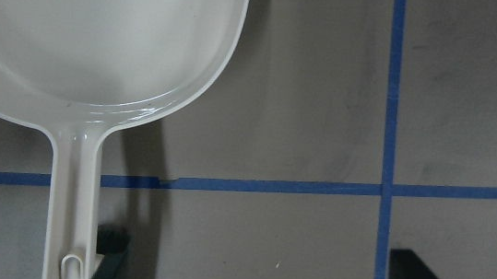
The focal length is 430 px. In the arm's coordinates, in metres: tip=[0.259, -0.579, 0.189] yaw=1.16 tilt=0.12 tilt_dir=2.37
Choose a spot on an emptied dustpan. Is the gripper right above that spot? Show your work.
Emptied dustpan: pixel (104, 16)
Spot straight below the gripper: (232, 180)
Error right in the picture: about -0.099 m
Error up in the picture: about 0.135 m
Picture right, in the arm's axes = (cos(yaw), sin(yaw)) = (cos(1.16), sin(1.16)) = (0.399, 0.917)
Picture up, in the arm's axes = (-sin(yaw), cos(yaw)) = (-0.917, 0.399)
Move = error right * picture right + error up * picture up = -0.099 * (0.399, 0.917) + 0.135 * (-0.917, 0.399) = (-0.163, -0.037) m
Goal = tip + move = (0.259, -0.579) + (-0.163, -0.037) = (0.096, -0.616) m
Length of the move = sqrt((-0.163)^2 + (-0.037)^2) = 0.167 m
Lined up (within 0.02 m)? 0.167 >= 0.02, so no
